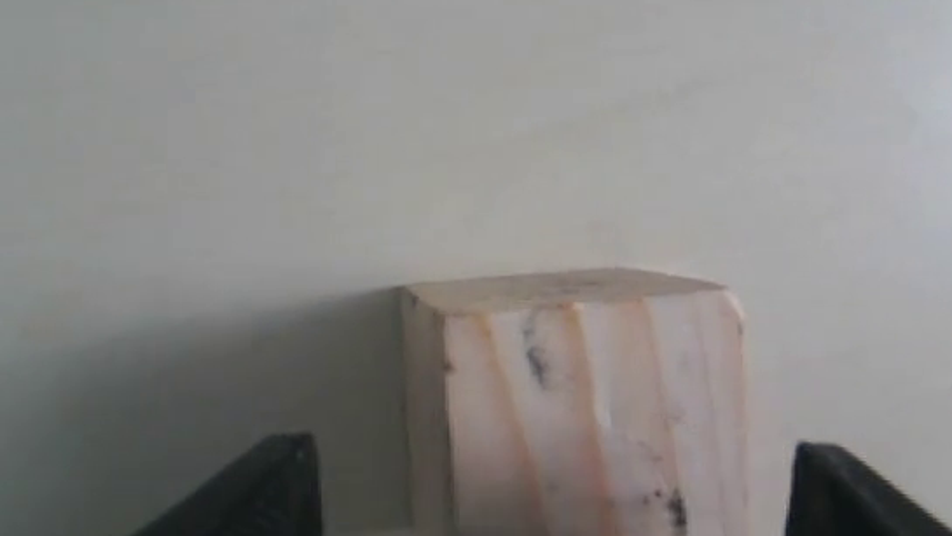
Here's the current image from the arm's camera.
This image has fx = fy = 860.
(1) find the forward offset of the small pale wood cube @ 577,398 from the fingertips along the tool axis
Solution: 9 millimetres.
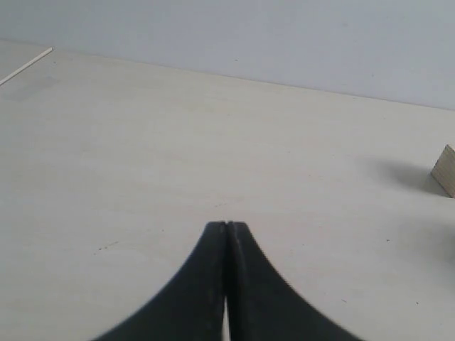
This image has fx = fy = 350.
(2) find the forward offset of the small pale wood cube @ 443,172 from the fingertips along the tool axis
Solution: 326 millimetres.
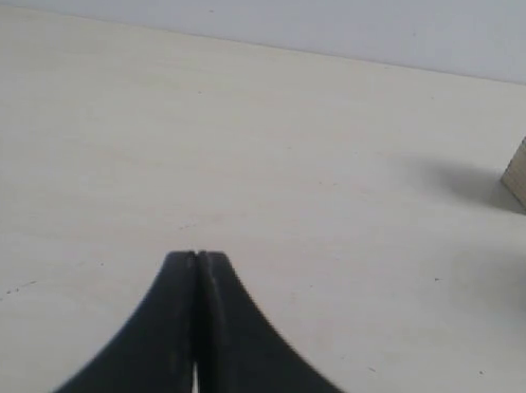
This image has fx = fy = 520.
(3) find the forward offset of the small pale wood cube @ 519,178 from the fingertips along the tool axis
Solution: 326 millimetres.
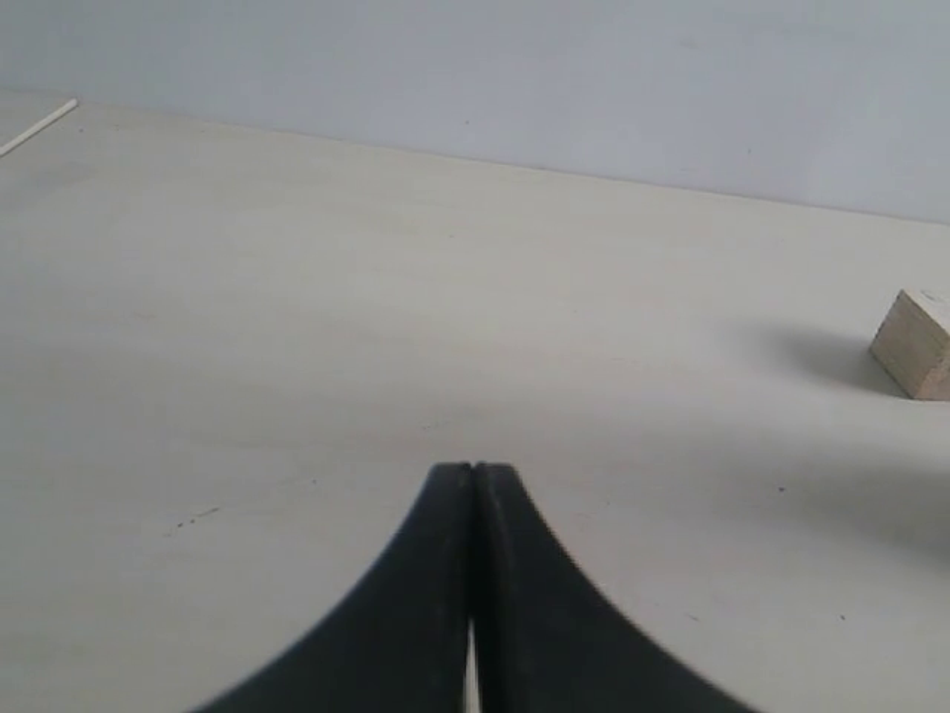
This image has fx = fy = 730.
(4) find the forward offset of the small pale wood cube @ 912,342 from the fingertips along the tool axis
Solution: 321 millimetres.
